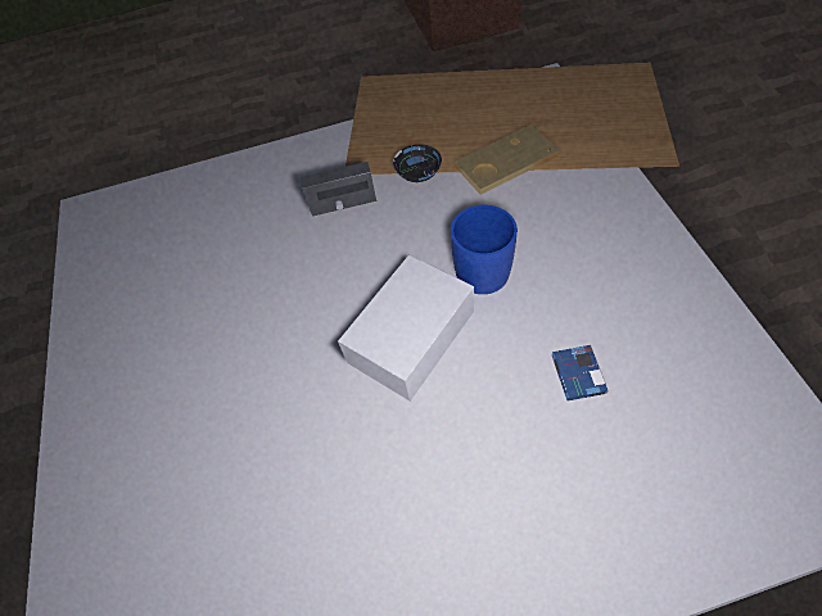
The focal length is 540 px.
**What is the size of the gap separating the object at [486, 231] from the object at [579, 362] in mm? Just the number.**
107

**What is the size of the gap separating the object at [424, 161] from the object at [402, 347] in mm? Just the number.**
167

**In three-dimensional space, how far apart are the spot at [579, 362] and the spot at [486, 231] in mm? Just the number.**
199

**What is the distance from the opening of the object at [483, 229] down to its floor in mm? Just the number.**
82

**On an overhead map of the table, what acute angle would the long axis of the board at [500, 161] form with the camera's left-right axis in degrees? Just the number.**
29

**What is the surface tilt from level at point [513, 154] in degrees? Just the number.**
0

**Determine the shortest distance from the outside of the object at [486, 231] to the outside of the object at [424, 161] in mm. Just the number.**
140

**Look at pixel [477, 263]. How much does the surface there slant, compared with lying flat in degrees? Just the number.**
89

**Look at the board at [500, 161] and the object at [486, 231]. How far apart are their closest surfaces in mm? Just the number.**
99

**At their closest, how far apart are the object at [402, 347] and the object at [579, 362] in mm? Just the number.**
107

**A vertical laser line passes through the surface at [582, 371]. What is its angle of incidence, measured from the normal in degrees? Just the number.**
0

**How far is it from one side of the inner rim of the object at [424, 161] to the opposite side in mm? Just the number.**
65

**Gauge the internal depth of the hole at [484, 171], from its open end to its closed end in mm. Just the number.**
6

